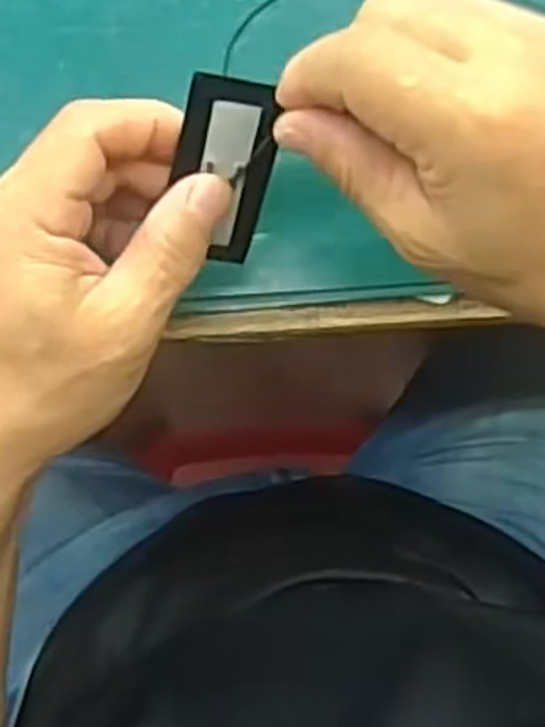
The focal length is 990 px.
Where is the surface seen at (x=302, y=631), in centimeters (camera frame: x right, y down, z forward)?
(1.2, 10.1, 39.8)

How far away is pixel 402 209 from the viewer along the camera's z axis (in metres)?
0.288

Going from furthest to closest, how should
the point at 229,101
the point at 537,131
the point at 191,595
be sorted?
1. the point at 191,595
2. the point at 229,101
3. the point at 537,131

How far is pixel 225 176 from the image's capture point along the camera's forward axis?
33.5 cm

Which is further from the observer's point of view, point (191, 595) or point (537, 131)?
point (191, 595)

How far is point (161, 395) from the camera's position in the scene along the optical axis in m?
1.128

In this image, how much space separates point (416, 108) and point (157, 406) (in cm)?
89.9

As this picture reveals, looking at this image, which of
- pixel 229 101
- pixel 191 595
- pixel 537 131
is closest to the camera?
pixel 537 131

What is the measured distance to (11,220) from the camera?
1.007 feet

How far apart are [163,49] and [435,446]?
1.103 feet

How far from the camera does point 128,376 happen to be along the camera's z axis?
0.323 meters

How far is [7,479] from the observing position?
0.322 meters

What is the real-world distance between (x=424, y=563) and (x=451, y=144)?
0.278m

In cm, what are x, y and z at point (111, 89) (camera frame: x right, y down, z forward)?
(-6.6, -11.2, 39.9)

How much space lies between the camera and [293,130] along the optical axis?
29.6 centimetres

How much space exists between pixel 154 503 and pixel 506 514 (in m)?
0.211

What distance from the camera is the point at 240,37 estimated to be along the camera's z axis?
0.398m

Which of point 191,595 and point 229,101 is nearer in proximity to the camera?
point 229,101

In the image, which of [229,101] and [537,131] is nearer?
[537,131]

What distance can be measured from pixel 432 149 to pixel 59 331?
127mm

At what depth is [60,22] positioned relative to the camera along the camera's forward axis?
15.66 inches

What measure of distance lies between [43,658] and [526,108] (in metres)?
0.408

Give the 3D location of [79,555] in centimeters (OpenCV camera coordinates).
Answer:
(-10.5, 10.3, 57.8)
